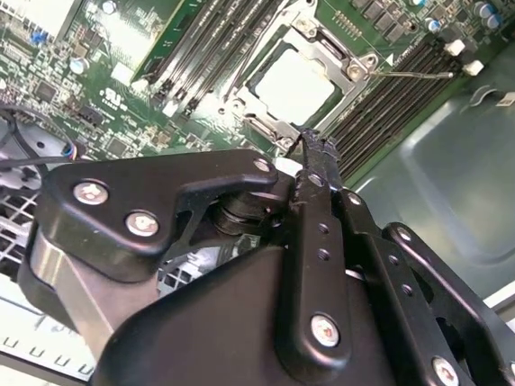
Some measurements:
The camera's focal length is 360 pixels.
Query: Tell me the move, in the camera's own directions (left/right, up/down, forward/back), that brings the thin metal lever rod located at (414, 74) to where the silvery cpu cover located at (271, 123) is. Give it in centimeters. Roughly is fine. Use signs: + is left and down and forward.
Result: (10, 3, 1)
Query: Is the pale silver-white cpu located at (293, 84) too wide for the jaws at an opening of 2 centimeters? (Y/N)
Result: Y
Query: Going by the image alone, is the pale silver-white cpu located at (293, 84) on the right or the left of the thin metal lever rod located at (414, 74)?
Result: left
